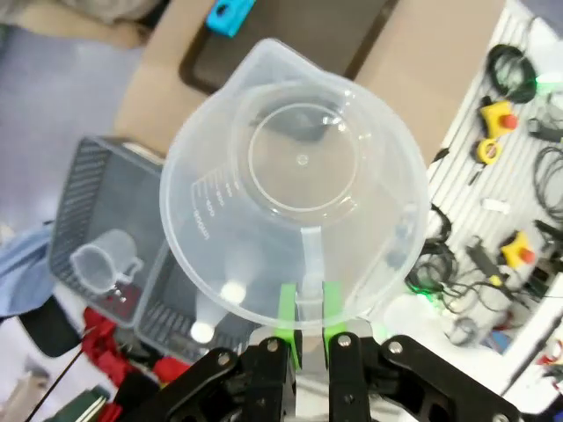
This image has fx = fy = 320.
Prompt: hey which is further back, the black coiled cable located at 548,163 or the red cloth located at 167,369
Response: the red cloth

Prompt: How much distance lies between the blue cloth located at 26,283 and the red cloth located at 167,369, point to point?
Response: around 89.1 centimetres

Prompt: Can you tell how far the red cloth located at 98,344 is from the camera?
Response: around 150.8 centimetres

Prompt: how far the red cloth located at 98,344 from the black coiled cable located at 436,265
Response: around 174.1 centimetres

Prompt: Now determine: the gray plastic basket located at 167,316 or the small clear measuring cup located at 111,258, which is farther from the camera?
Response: the gray plastic basket

